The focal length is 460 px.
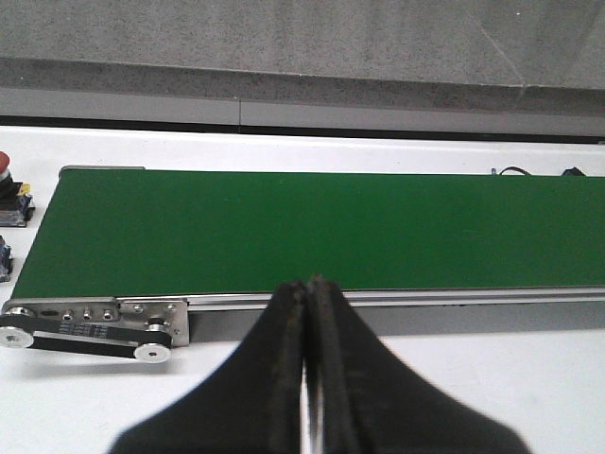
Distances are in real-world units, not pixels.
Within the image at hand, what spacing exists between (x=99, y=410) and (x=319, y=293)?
0.330m

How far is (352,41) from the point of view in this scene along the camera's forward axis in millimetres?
663

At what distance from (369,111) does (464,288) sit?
1.015ft

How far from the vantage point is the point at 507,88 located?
2.001 ft

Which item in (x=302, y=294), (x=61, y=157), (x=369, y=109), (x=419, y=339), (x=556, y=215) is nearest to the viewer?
(x=302, y=294)

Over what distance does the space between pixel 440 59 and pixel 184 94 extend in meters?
0.351

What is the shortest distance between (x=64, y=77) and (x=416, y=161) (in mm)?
454

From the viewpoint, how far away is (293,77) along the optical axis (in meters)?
0.578

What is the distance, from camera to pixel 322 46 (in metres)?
0.638

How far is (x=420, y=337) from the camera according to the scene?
17.17 inches

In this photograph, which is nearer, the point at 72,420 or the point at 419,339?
the point at 72,420

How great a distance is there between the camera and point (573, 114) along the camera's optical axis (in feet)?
2.133

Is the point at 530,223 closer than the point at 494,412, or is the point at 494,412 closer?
the point at 494,412

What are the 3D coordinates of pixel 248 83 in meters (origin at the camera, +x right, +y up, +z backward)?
(-0.069, 0.153, -0.582)

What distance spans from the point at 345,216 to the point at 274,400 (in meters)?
0.378

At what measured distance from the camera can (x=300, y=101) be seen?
1.991 ft

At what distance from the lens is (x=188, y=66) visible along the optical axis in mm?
562

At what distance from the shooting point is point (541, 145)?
689 mm

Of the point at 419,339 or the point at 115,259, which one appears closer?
the point at 115,259

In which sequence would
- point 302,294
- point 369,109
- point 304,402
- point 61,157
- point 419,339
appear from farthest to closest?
point 369,109 > point 61,157 > point 419,339 > point 304,402 > point 302,294

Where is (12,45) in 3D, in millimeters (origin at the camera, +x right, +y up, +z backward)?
(-344, 189, -552)

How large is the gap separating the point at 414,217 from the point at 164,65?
0.344 meters

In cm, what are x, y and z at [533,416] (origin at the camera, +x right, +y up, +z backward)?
(19.2, -17.6, -39.0)
